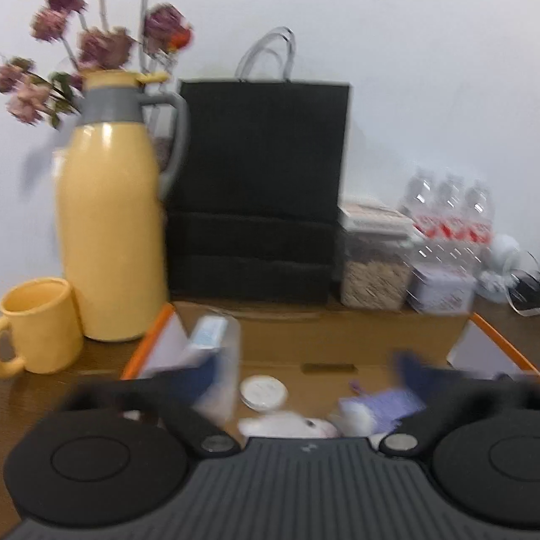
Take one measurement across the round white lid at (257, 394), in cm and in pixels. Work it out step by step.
Physical span ~ 4.3 cm
Edge pixels: (240, 394), (288, 394)
Span in the image = 288 - 240 = 48 px
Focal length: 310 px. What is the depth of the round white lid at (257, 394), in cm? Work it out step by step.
Depth = focal length * physical span / span in the image = 310 * 4.3 / 48 = 27.8 cm
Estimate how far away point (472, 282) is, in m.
0.466
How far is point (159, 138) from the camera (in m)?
0.405
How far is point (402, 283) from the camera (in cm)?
46.1
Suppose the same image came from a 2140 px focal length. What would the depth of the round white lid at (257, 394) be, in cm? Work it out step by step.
Depth = focal length * physical span / span in the image = 2140 * 4.3 / 48 = 191.7 cm
